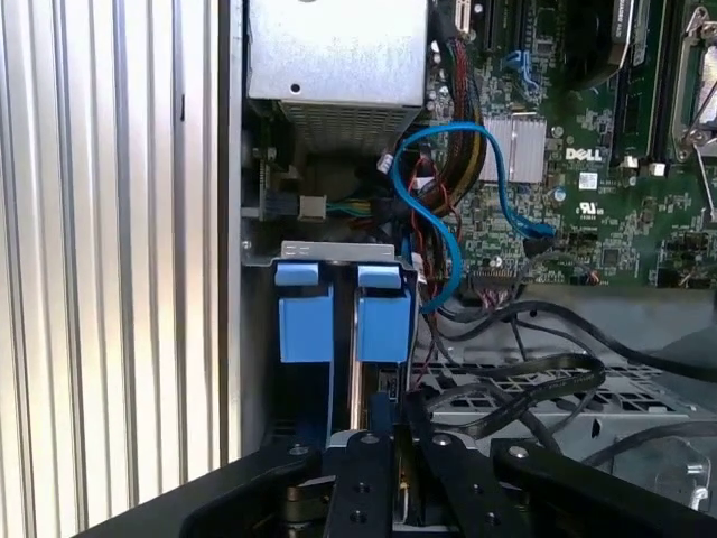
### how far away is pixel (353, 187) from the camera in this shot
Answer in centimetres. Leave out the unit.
30.2

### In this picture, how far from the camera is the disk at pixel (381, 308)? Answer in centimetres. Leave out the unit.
17.5

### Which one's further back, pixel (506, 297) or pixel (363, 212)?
pixel (506, 297)

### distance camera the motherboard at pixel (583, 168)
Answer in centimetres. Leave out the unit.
30.9

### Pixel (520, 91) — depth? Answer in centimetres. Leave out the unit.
29.9

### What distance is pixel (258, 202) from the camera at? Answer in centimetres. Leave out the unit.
18.4

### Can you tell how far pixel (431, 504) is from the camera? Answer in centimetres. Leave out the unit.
9.4

